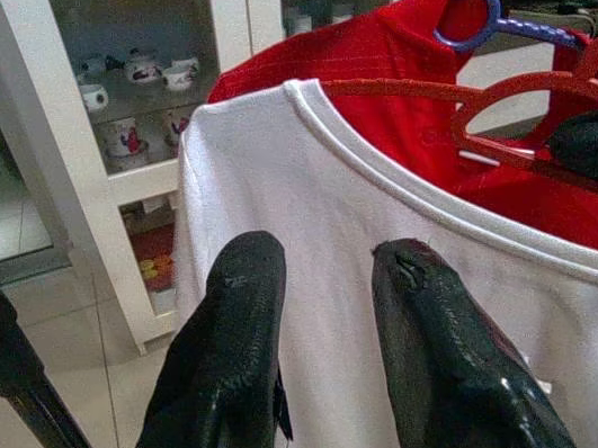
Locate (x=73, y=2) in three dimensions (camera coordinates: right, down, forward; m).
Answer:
(-0.330, -0.324, 0.658)

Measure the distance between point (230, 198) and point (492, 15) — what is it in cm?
17.6

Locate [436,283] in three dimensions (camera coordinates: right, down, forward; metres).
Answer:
(0.023, 0.010, 0.076)

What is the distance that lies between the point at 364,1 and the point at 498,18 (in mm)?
725

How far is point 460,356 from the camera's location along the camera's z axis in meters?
0.063

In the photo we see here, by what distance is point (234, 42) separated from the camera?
769 mm

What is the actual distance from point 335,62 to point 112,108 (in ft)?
2.136

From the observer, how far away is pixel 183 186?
0.259 meters

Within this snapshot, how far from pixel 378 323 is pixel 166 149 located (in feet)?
2.801

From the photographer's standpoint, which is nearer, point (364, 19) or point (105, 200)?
point (364, 19)

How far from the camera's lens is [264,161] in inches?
9.90

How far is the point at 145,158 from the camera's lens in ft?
2.841

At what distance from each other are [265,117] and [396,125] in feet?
0.277

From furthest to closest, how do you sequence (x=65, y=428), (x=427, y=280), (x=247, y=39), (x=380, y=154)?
1. (x=247, y=39)
2. (x=65, y=428)
3. (x=380, y=154)
4. (x=427, y=280)

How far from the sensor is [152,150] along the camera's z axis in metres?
0.866

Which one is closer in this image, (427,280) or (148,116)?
(427,280)

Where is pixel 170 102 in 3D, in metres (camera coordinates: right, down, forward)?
(-0.239, -0.223, 0.840)

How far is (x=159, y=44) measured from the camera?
2.610ft

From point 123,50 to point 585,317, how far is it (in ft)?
2.664

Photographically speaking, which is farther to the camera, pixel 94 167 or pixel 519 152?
pixel 94 167

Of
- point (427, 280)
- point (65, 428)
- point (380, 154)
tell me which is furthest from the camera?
point (65, 428)

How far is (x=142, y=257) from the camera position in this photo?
1.000 metres

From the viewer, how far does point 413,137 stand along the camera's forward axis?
280mm
